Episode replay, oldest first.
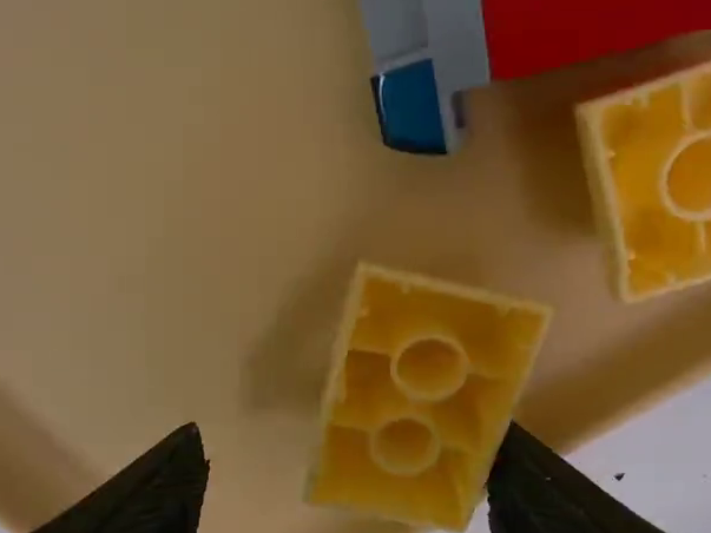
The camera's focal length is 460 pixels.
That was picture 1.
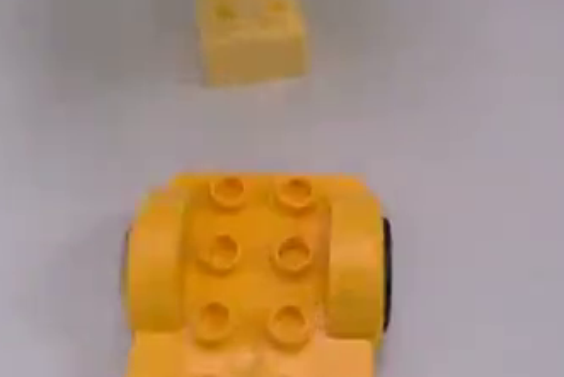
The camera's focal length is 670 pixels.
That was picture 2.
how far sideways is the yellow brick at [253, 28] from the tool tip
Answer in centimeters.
left by 1.5 centimetres
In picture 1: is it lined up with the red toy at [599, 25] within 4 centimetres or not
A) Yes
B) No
B)
